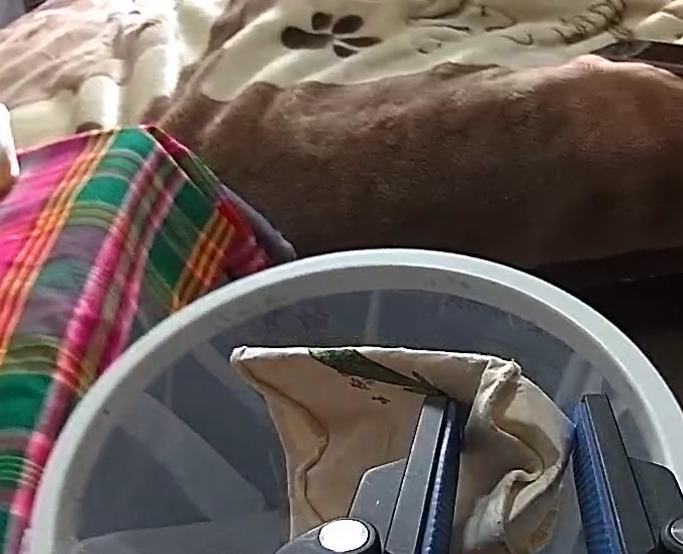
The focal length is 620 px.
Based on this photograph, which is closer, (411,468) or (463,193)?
(411,468)

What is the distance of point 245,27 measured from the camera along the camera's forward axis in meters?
0.764

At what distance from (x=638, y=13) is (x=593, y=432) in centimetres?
78.3

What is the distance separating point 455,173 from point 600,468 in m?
0.458

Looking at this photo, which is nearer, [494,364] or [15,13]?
[494,364]

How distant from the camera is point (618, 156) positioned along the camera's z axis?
0.510 meters

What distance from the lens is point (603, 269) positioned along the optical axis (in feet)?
1.884

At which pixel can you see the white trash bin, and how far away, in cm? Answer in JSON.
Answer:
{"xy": [117, 371], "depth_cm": 26.0}

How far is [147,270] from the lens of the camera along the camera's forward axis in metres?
0.402

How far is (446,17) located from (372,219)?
359 millimetres

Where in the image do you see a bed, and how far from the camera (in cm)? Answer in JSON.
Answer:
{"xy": [521, 68], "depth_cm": 60.7}

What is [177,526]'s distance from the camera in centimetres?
27.5

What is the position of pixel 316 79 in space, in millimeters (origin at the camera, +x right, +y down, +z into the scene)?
(-34, -215, 663)

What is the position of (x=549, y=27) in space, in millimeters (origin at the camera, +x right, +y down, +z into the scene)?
(242, -308, 688)

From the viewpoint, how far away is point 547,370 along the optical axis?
0.247 m

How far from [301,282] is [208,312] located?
0.045 m

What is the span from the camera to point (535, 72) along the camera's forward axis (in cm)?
56.1

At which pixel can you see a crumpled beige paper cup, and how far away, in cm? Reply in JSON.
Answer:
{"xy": [359, 432], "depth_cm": 14.1}

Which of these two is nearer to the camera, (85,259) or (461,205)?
(85,259)

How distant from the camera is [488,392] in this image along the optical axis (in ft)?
0.357
